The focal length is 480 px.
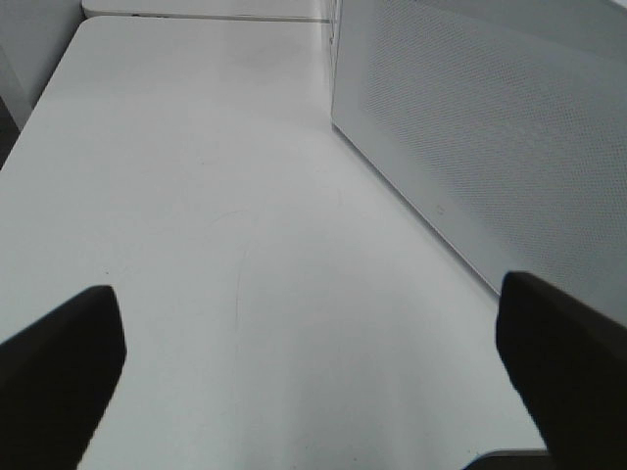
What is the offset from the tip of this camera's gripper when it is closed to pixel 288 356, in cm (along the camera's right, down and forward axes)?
(-1.8, 7.8, 25.0)

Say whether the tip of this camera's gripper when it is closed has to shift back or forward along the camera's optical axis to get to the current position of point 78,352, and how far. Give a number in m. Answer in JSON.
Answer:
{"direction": "back", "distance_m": 0.022}

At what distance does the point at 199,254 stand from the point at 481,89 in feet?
0.868

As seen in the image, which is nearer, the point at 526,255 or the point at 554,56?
the point at 554,56

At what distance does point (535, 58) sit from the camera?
290 millimetres

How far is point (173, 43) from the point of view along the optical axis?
0.639 metres

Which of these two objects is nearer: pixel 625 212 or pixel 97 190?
pixel 625 212

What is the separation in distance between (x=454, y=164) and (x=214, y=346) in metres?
0.237

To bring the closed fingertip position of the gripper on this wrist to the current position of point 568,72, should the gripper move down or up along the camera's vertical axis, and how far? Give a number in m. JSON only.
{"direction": "up", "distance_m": 0.111}

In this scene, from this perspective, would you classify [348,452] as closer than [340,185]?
Yes

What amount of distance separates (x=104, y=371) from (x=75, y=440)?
0.015 m

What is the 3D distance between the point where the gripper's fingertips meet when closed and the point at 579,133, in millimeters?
239

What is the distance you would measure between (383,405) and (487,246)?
5.91 inches

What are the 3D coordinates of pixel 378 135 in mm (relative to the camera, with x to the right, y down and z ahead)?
(65, -75, 466)

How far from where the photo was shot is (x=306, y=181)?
489 mm

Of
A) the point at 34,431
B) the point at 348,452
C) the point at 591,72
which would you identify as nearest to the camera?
the point at 34,431

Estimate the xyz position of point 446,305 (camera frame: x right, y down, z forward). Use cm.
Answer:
(11.2, 7.7, 40.5)

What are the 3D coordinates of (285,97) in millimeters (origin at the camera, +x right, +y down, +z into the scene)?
(-31, -139, 576)

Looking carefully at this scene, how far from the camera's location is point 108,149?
1.665 feet

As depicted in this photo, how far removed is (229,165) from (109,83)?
8.01 inches

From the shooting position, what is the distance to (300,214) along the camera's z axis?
461mm

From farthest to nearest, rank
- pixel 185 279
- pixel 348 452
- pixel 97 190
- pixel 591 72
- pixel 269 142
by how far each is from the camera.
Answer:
pixel 269 142, pixel 97 190, pixel 185 279, pixel 348 452, pixel 591 72

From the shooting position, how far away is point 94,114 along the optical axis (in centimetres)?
54.2

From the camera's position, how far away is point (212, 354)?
0.369 meters

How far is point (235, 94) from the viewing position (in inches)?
22.65

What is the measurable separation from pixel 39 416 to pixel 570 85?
29.4 centimetres

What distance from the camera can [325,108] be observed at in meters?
0.566
